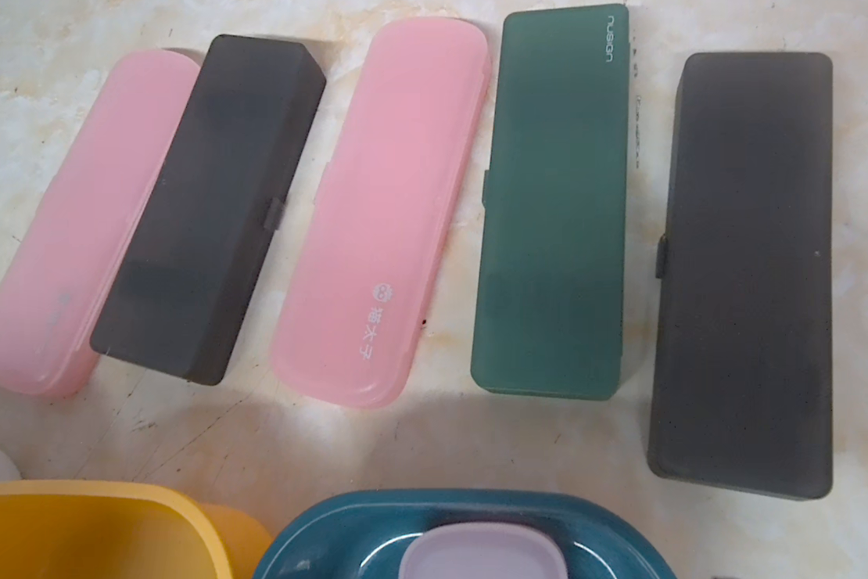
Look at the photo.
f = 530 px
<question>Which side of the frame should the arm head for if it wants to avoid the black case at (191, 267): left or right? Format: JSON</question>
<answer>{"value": "right"}</answer>
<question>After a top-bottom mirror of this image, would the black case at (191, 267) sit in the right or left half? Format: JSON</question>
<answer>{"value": "left"}</answer>
